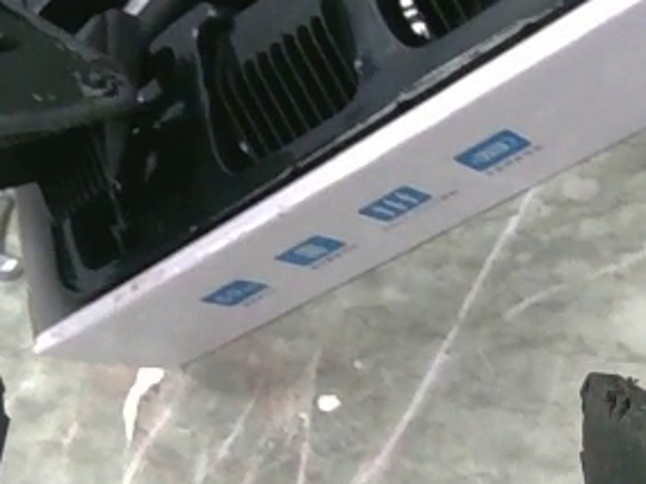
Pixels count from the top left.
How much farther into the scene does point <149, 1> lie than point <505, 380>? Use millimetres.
43
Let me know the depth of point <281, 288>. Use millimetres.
296
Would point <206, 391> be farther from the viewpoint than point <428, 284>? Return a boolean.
True
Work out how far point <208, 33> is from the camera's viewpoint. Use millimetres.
291
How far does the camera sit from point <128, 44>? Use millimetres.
302
